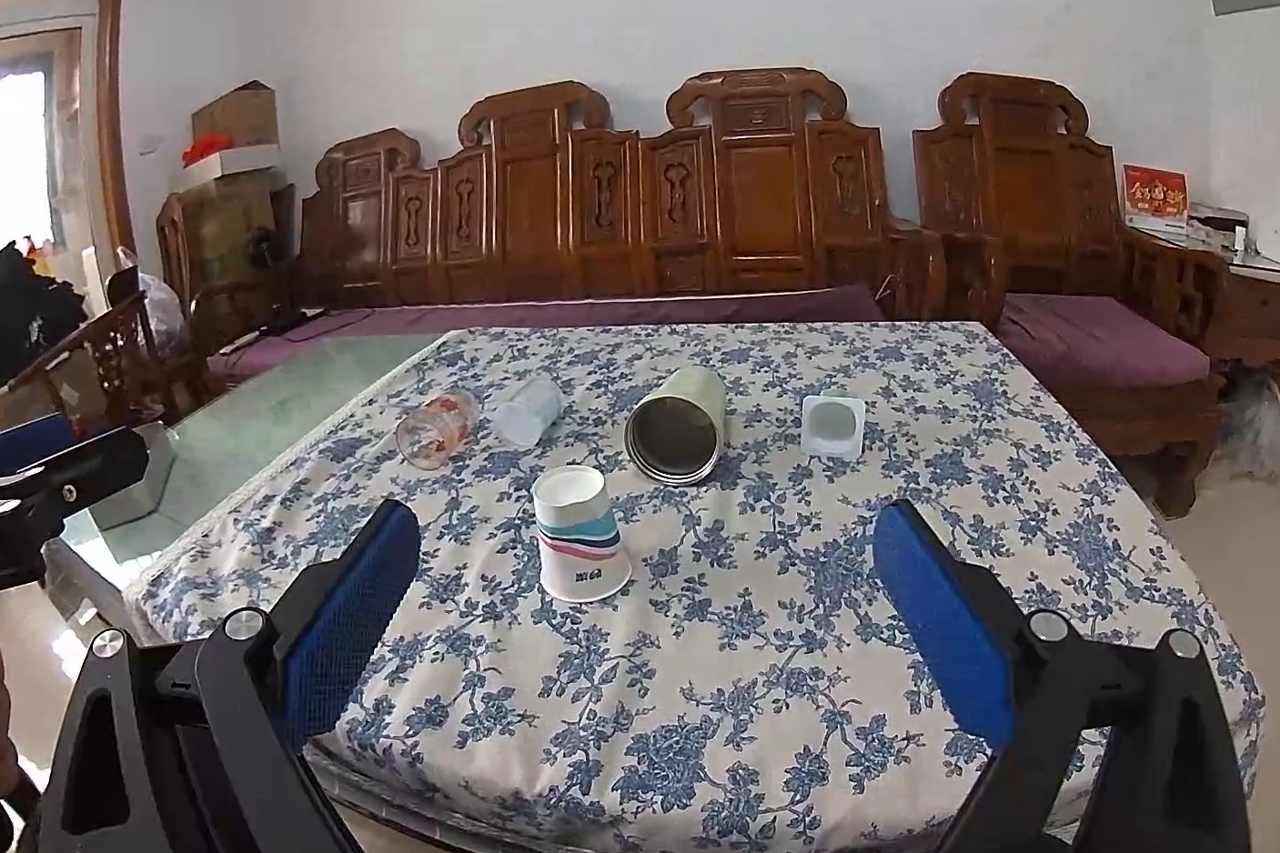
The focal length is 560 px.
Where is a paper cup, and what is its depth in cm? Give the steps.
Position in the image: (586, 565)
Edges: (536, 538), (616, 530)
Apparent size = sqrt((616 - 536)^2 + (538 - 530)^2) = 80 px
Actual size: about 5.8 cm
Depth = focal length * actual size / apparent size = 560 * 5.8 / 80 = 40.6 cm
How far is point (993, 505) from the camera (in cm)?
42.6
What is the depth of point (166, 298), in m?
1.447
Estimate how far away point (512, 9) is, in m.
1.592
